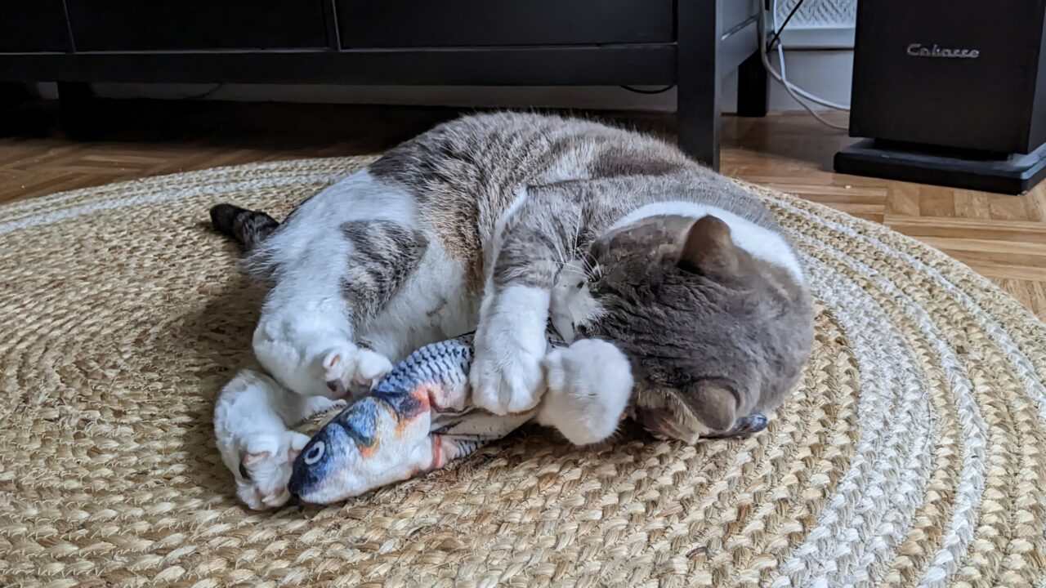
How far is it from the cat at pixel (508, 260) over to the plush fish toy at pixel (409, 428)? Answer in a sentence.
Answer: The estimated distance from the plush fish toy at pixel (409, 428) to the cat at pixel (508, 260) is 0.141 metres.
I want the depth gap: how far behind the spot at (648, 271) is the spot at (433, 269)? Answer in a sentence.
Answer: Relative to the camera, the spot at (433, 269) is deeper than the spot at (648, 271) by 0.152 metres.
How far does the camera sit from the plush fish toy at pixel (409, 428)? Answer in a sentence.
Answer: The depth at the plush fish toy at pixel (409, 428) is 0.672 metres.
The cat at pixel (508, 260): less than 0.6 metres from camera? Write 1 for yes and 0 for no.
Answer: 0
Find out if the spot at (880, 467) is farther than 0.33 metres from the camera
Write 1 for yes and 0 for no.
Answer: 1
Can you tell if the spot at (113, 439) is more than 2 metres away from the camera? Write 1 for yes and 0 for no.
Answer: 0
